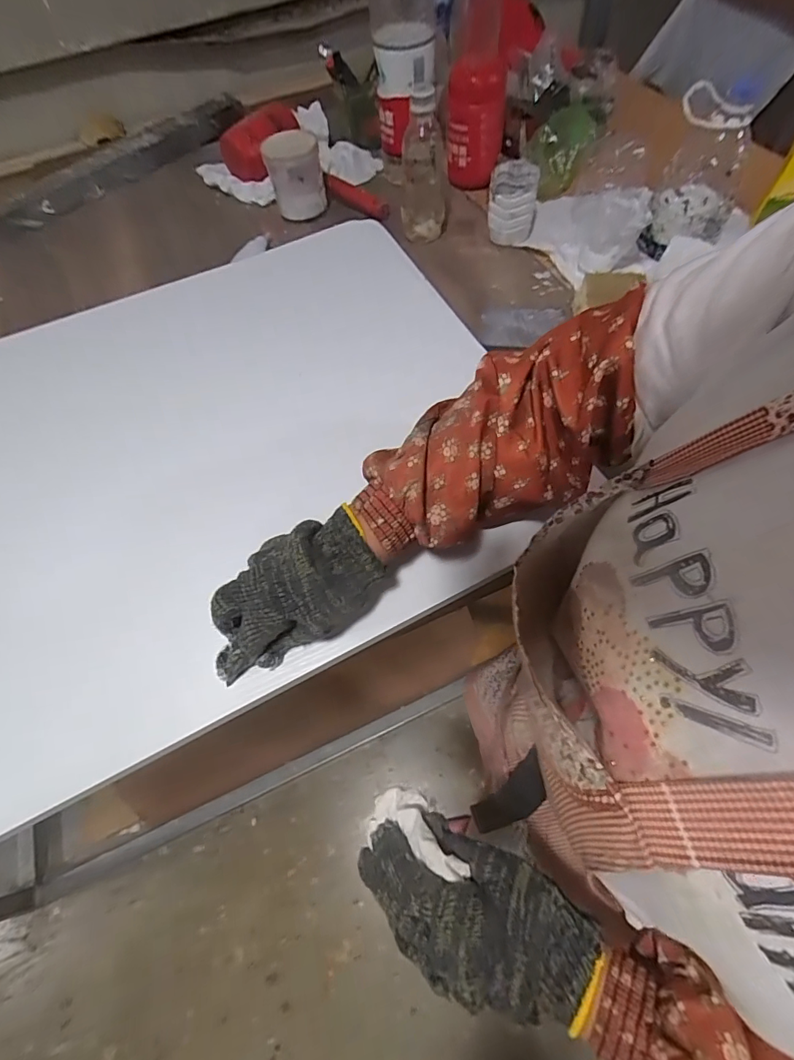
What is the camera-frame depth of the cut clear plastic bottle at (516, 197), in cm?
62.9
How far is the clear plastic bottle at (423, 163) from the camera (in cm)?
60.3
